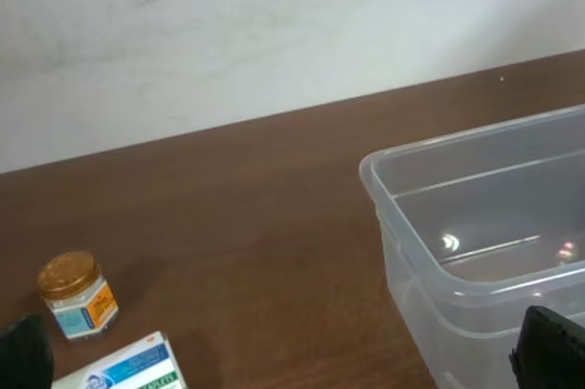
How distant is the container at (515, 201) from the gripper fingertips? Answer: approx. 28.8 centimetres
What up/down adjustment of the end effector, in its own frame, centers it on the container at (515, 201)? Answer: 9.8 centimetres down
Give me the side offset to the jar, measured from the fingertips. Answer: 14.0 centimetres to the left
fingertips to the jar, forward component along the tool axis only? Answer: approx. 17.5 centimetres
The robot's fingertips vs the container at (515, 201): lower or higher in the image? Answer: lower
